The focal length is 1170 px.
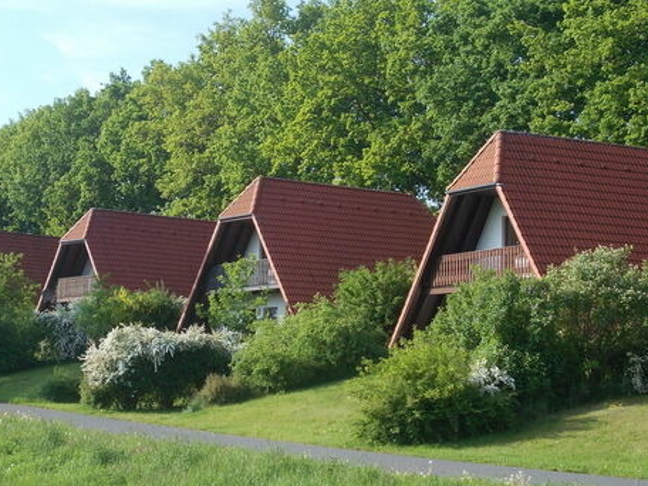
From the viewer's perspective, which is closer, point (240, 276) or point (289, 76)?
point (240, 276)

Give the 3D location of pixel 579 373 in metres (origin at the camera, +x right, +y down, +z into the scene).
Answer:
(5.36, 2.74, 24.84)

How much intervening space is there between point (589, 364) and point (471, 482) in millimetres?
11767

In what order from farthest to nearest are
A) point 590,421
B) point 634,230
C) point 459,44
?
1. point 459,44
2. point 634,230
3. point 590,421

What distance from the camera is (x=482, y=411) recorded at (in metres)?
22.0

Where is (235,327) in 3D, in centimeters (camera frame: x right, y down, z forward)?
(-281, 267, 3691)

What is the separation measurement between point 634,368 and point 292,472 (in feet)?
40.6

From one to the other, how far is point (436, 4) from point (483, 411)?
30423 mm

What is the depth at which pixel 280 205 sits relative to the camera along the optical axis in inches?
1591

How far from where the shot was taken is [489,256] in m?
31.2

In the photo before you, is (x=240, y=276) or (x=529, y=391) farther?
(x=240, y=276)

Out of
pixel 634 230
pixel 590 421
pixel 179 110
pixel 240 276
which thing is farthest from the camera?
pixel 179 110

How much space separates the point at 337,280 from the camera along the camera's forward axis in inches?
1518

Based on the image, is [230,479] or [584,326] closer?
[230,479]

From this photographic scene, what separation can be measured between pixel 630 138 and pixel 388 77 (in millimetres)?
13434

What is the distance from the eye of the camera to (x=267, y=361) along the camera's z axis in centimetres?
3105

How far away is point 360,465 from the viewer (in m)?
15.0

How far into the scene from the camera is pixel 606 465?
17.8 meters

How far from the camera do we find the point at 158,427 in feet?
84.4

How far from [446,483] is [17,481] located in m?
5.55

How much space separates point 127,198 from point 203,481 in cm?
5892

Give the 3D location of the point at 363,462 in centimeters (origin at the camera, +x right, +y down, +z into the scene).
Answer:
(58, 324, 1728)

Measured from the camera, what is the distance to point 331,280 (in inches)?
1515
